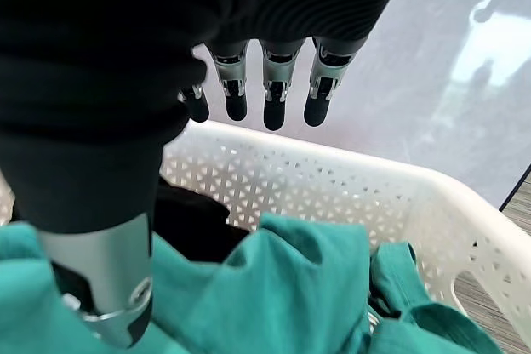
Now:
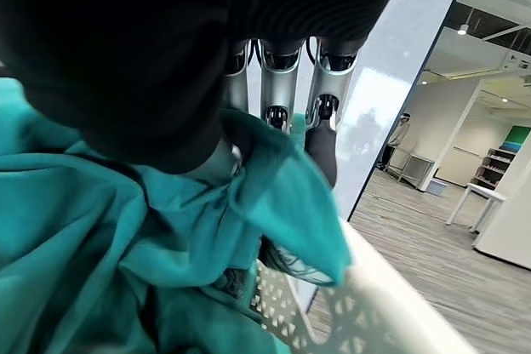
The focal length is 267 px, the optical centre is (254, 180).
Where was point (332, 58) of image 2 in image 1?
on the gripper
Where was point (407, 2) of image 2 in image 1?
out of view
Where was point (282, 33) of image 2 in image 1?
on the gripper
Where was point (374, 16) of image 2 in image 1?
on the gripper
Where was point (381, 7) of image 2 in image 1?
on the gripper
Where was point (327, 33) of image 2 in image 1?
on the gripper
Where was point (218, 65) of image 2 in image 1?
on the gripper
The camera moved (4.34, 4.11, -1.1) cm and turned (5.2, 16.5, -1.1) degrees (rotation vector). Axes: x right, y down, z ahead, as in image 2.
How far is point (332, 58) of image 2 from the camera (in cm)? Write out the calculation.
Same point in image 1: it moves with the camera, so can't triangulate
Depth by eye ≈ 10.3 cm
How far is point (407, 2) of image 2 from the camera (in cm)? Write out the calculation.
Same point in image 1: out of view, so can't triangulate
Depth by eye ≈ 46.4 cm
